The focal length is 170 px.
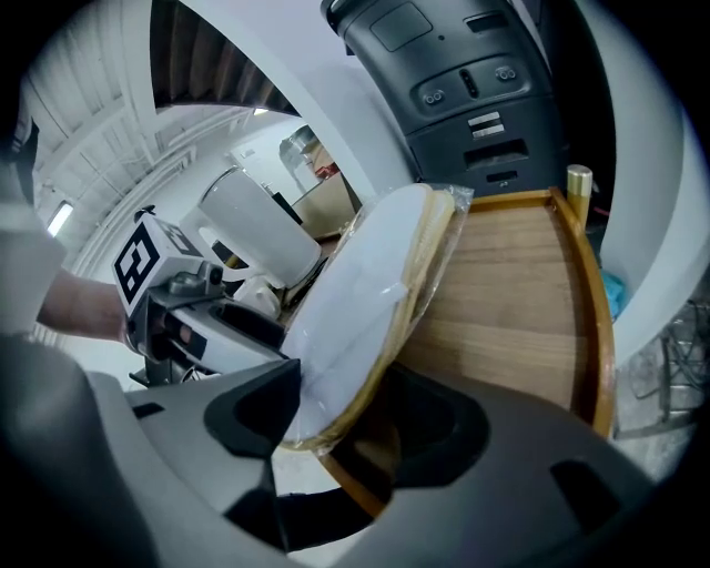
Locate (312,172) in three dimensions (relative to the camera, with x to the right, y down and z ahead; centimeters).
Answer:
(-28.7, -83.2, 110.7)

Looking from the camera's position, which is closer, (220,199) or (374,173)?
(220,199)

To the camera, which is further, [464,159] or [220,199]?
[464,159]

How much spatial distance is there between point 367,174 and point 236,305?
583 mm

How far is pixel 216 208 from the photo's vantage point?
233 millimetres

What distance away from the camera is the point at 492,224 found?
0.136m

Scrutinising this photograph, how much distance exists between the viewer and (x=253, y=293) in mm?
261

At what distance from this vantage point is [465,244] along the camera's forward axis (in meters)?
0.146

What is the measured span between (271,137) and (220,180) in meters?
3.692

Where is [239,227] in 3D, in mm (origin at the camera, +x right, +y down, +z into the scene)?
(-205, -102, 268)

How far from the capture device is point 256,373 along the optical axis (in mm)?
64

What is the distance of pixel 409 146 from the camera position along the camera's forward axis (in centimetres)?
48.9

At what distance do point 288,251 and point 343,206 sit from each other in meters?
0.434

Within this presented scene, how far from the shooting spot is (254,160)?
7.837 ft

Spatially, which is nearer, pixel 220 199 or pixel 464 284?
pixel 464 284

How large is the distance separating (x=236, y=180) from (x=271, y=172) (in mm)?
3265

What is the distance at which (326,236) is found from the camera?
1.267 feet

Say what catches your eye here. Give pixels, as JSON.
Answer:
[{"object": "pack", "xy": [366, 300]}, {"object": "table", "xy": [521, 300]}]
